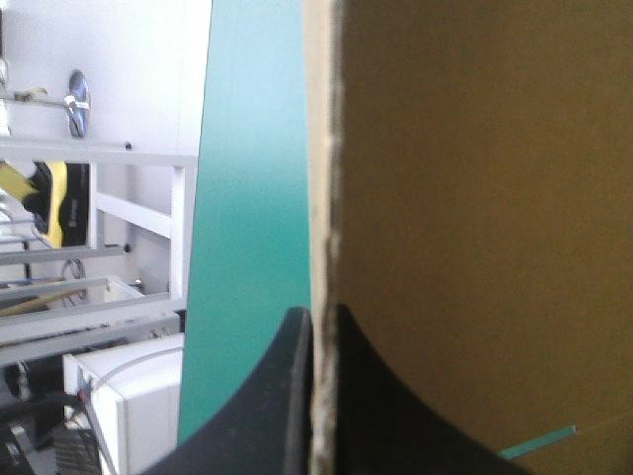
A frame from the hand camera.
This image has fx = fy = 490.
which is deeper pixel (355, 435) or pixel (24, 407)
pixel (24, 407)
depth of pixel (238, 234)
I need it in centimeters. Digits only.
51
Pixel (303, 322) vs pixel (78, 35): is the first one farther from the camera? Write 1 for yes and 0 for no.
0
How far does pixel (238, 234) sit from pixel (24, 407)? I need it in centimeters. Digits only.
136
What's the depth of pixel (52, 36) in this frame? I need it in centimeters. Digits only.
406
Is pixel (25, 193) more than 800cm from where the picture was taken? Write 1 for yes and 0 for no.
0
